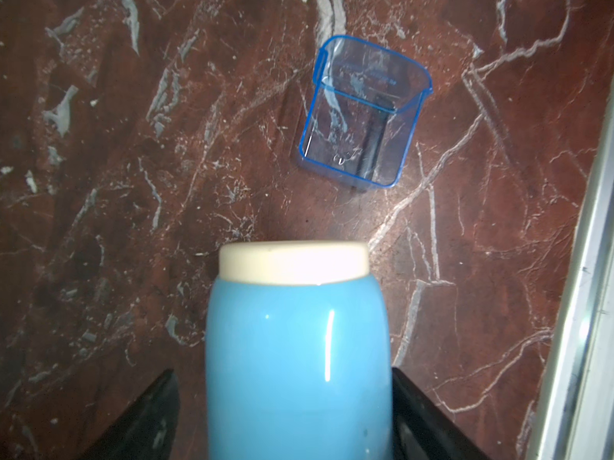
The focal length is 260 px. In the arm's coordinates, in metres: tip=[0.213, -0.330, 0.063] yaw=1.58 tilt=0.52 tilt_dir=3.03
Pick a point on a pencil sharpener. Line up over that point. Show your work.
Pencil sharpener: pixel (297, 342)
Spot straight below the gripper: (281, 378)
Error right in the picture ≈ 0.001 m
Error up in the picture ≈ 0.024 m
Picture right, in the arm's axes = (cos(yaw), sin(yaw)) = (cos(1.58), sin(1.58)) = (-0.009, 1.000)
Picture up, in the arm's axes = (-sin(yaw), cos(yaw)) = (-1.000, -0.009)
Move = error right × picture right + error up × picture up = 0.001 × (-0.009, 1.000) + 0.024 × (-1.000, -0.009) = (-0.024, 0.001) m
Goal = tip + move = (0.213, -0.330) + (-0.024, 0.001) = (0.189, -0.329) m
Distance to move = √((-0.024)² + 0.001²) = 0.024 m
Lined up to begin with (within 0.02 m)? 0.024 ≥ 0.02, so no
